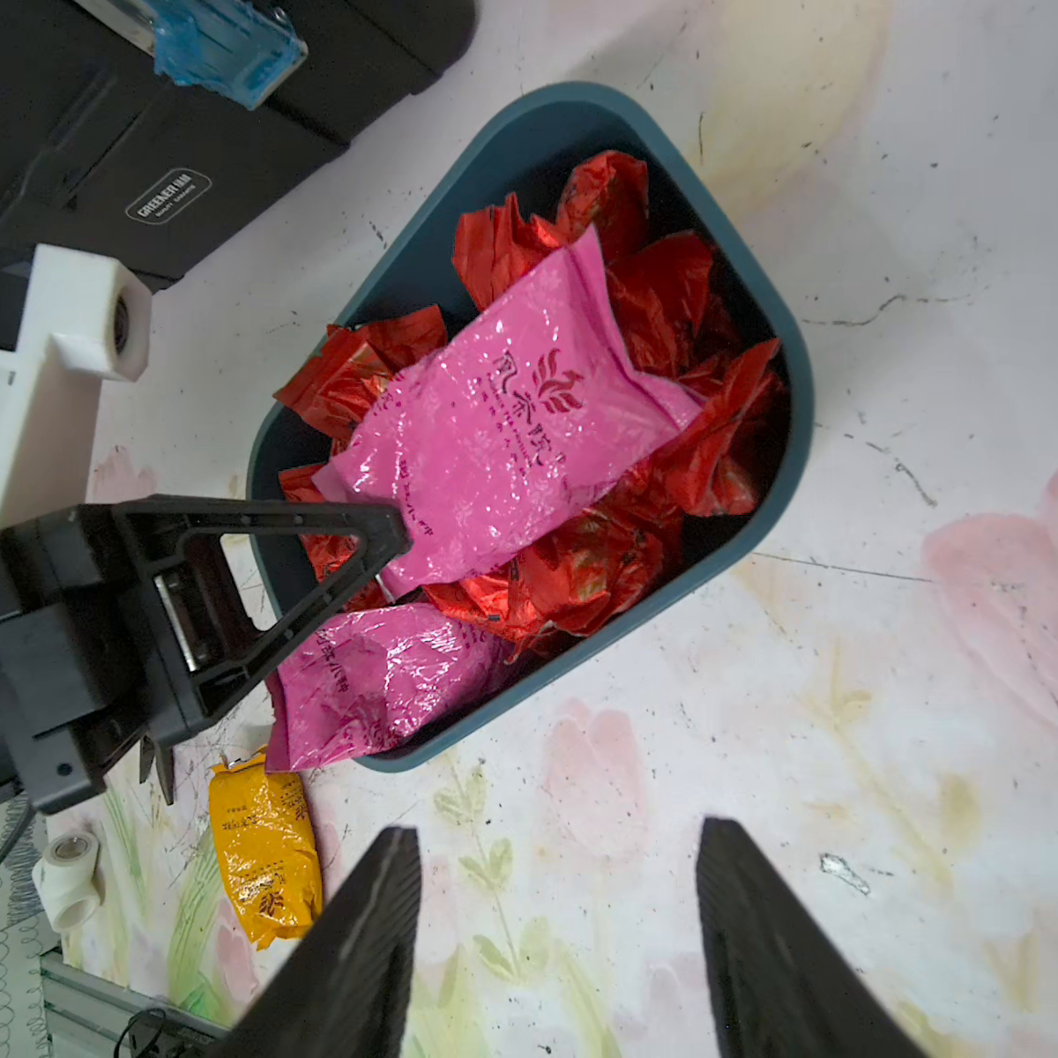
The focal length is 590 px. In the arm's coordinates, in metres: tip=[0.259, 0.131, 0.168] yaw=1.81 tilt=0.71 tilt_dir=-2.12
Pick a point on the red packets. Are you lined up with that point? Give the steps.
Red packets: at (668, 284)
Going straight down, the gripper lands at: (766, 663)
Gap right in the image ≈ -0.019 m
Gap up in the image ≈ 0.124 m
Image right, in the arm's axes = (cos(yaw), sin(yaw)) = (cos(1.81), sin(1.81)) = (-0.237, 0.972)
Image up, in the arm's axes = (-sin(yaw), cos(yaw)) = (-0.972, -0.237)
Move = gap right × image right + gap up × image up = -0.019 × (-0.237, 0.972) + 0.124 × (-0.972, -0.237) = (-0.116, -0.048) m
Goal = tip + move = (0.259, 0.131) + (-0.116, -0.048) = (0.143, 0.083) m
Length of the move = √((-0.116)² + (-0.048)²) = 0.126 m
Lined up (within 0.02 m)? 0.126 ≥ 0.02, so no
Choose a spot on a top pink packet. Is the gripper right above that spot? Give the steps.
Top pink packet: at (501, 429)
Going straight down, the gripper lands at: (766, 663)
Gap right in the image ≈ -0.052 m
Gap up in the image ≈ 0.075 m
Image right, in the arm's axes = (cos(yaw), sin(yaw)) = (cos(1.81), sin(1.81)) = (-0.237, 0.972)
Image up, in the arm's axes = (-sin(yaw), cos(yaw)) = (-0.972, -0.237)
Move = gap right × image right + gap up × image up = -0.052 × (-0.237, 0.972) + 0.075 × (-0.972, -0.237) = (-0.061, -0.068) m
Goal = tip + move = (0.259, 0.131) + (-0.061, -0.068) = (0.198, 0.063) m
Length of the move = √((-0.061)² + (-0.068)²) = 0.091 m
Lined up (within 0.02 m)? 0.091 ≥ 0.02, so no
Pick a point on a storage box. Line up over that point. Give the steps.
Storage box: at (796, 429)
Going straight down, the gripper lands at: (766, 663)
Gap right in the image ≈ 0.022 m
Gap up in the image ≈ 0.074 m
Image right, in the arm's axes = (cos(yaw), sin(yaw)) = (cos(1.81), sin(1.81)) = (-0.237, 0.972)
Image up, in the arm's axes = (-sin(yaw), cos(yaw)) = (-0.972, -0.237)
Move = gap right × image right + gap up × image up = 0.022 × (-0.237, 0.972) + 0.074 × (-0.972, -0.237) = (-0.077, 0.004) m
Goal = tip + move = (0.259, 0.131) + (-0.077, 0.004) = (0.182, 0.135) m
Length of the move = √((-0.077)² + 0.004²) = 0.077 m
Already lined up (within 0.02 m)? 0.077 ≥ 0.02, so no
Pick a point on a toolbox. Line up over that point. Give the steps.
Toolbox: at (108, 121)
Going straight down, the gripper lands at: (766, 663)
Gap right in the image ≈ -0.262 m
Gap up in the image ≈ 0.220 m
Image right, in the arm's axes = (cos(yaw), sin(yaw)) = (cos(1.81), sin(1.81)) = (-0.237, 0.972)
Image up, in the arm's axes = (-sin(yaw), cos(yaw)) = (-0.972, -0.237)
Move = gap right × image right + gap up × image up = -0.262 × (-0.237, 0.972) + 0.220 × (-0.972, -0.237) = (-0.152, -0.307) m
Goal = tip + move = (0.259, 0.131) + (-0.152, -0.307) = (0.107, -0.176) m
Length of the move = √((-0.152)² + (-0.307)²) = 0.343 m
Already lined up (within 0.02 m)? 0.343 ≥ 0.02, so no
